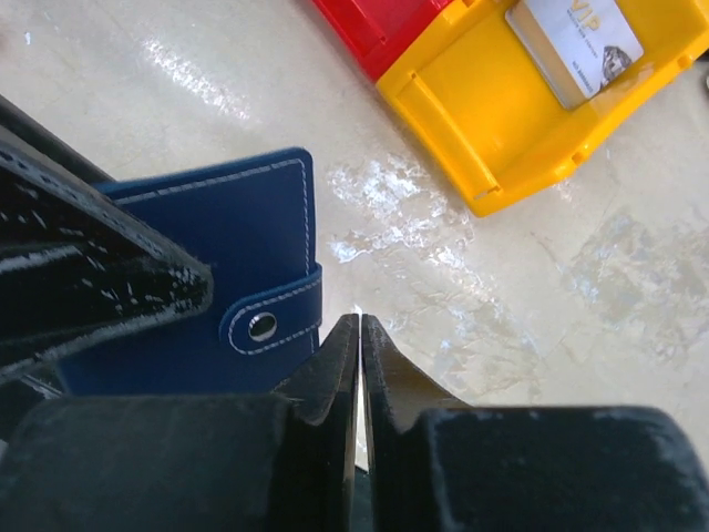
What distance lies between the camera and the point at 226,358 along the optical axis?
0.448 ft

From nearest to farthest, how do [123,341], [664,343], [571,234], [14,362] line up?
[14,362], [123,341], [571,234], [664,343]

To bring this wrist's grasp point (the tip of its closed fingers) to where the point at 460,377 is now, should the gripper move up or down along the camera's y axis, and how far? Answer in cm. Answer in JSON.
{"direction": "down", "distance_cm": 6.8}

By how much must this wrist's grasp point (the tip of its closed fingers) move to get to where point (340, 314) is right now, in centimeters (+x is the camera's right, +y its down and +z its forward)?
(-1.6, 1.4, 19.0)

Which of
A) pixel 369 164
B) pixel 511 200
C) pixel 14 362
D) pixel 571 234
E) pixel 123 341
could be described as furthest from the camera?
pixel 571 234

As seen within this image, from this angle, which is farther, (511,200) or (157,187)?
(511,200)

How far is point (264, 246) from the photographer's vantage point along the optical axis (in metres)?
0.129

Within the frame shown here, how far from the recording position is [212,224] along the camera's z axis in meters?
0.115

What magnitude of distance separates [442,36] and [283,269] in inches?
7.54

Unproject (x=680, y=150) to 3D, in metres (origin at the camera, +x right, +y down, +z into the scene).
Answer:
(0.261, -0.101, 0.354)

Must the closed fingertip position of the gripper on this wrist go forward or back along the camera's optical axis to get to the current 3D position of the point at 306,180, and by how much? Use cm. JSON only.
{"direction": "back", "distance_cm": 2.0}

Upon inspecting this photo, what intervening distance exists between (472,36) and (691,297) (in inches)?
11.33

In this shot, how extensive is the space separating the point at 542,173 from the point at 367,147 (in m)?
0.126

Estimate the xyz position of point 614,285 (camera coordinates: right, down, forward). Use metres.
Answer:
(0.210, 0.011, 0.363)

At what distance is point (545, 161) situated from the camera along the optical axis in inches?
11.18

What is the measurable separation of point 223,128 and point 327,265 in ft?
0.409

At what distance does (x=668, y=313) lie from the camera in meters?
0.372

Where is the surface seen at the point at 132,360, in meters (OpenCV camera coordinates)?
(-0.063, 0.024, 0.118)

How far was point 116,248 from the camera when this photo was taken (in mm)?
95

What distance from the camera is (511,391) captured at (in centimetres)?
36.4

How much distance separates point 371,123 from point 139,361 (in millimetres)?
254

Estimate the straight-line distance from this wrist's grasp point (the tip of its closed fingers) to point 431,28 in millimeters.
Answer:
193

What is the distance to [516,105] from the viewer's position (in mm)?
330

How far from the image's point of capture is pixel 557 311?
360 mm

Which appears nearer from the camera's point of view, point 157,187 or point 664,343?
point 157,187

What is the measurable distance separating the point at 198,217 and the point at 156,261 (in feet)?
0.053
